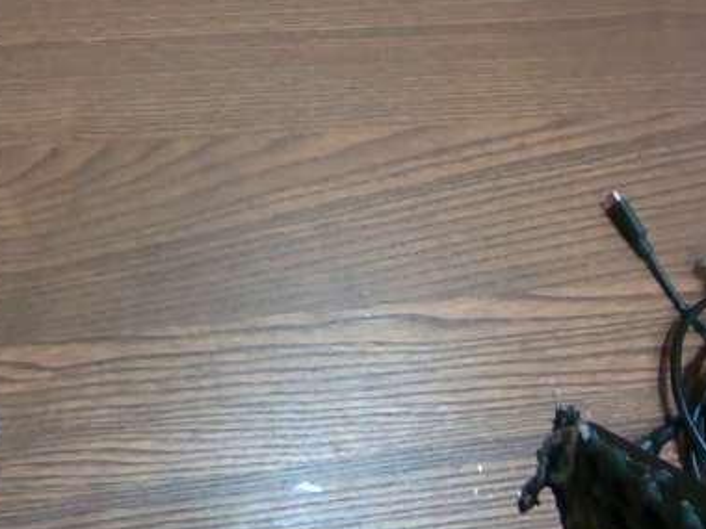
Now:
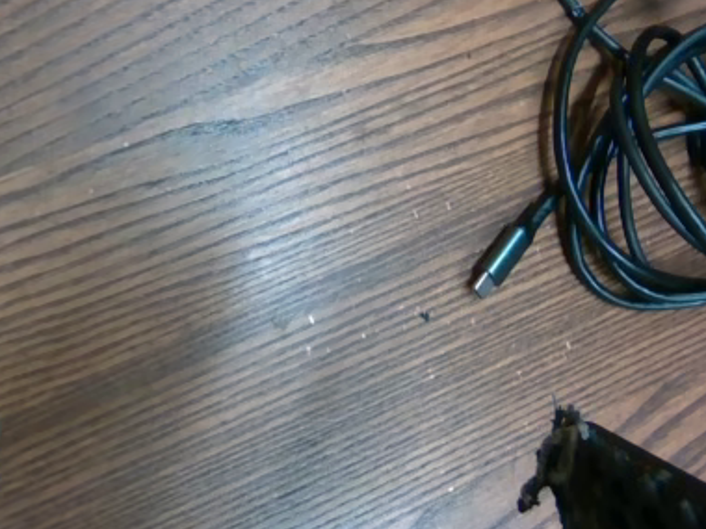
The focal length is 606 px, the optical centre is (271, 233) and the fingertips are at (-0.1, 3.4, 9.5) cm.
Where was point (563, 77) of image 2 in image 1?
[675, 346]
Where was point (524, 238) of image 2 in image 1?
[653, 447]
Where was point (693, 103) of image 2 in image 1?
out of view
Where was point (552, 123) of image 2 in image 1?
[669, 376]
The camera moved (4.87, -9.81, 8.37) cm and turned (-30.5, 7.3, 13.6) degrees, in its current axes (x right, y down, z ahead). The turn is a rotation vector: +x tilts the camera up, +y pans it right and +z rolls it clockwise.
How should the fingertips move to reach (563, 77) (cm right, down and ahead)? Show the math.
Match in image 1: (675, 346)
Lens distortion: small
Corrected for the turn = (675, 346) rotated by (30.5, -7.3, -13.6) degrees = (576, -74)
Disparity in y = -74 - 77 = -151 px
Pixels from centre = -74 - 233 = -307 px
Depth = (focal length × move down - pixels from centre × move ahead) / disparity = (606 × (-9.81) - (-307) × 8.37) / (-151) = (-5944.86 - (-2569.59)) / (-151) = -3375.27 / (-151) = 22.4 cm
Right of the camera ≈ 10.9 cm
Down from the camera ≈ -5.8 cm
Offset = (right, down, depth) - fingertips = (10.9, -5.8, 22.4) - (-0.1, 3.4, 9.5) = (11.0, -9.2, 12.9) cm
Is that point where the fingertips would close? no
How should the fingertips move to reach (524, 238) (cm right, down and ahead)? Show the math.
Match in image 1: (653, 447)
Lens distortion: small
Corrected for the turn = (653, 447) rotated by (30.5, -7.3, -13.6) degrees = (550, 34)
Disparity in y = 34 - 238 = -204 px
Pixels from centre = 34 - 233 = -199 px
Depth = (focal length × move down - pixels from centre × move ahead) / disparity = (606 × (-9.81) - (-199) × 8.37) / (-204) = (-5944.86 - (-1665.63)) / (-204) = -4279.23 / (-204) = 21.0 cm
Right of the camera = (x - centre x) × depth / focal length = (524 - 271) × 21.0 / 606 = 8.8 cm
Down from the camera = (y - centre y) × depth / focal length = (238 - 233) × 21.0 / 606 = 0.2 cm
Offset = (right, down, depth) - fingertips = (8.8, 0.2, 21.0) - (-0.1, 3.4, 9.5) = (8.9, -3.2, 11.5) cm
Is that point where the fingertips would close? no
